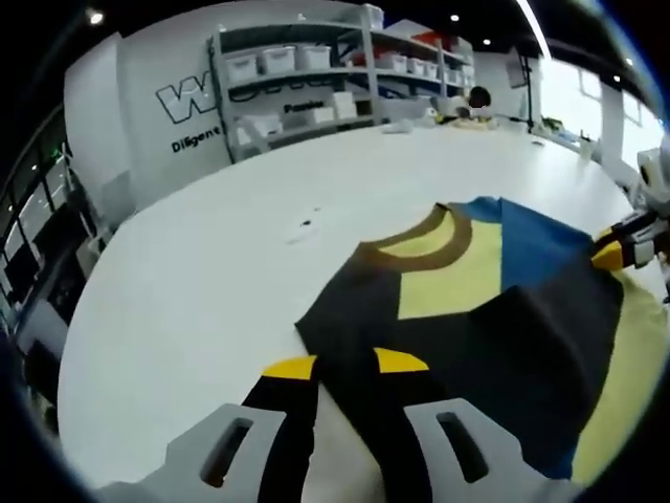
So how far away from us is the garment at (x=493, y=304) in this picture (m)? A rough figure will do. -> 0.12 m.
Between point (x=317, y=329) and the white table at (x=210, y=271), which is nearer the lens? -> Point (x=317, y=329).
Distance from camera: which is greater, point (x=355, y=219) or point (x=237, y=367)? -> Point (x=355, y=219).
Is point (x=299, y=187) more remote from the camera than point (x=486, y=371)? True or false? -> True.
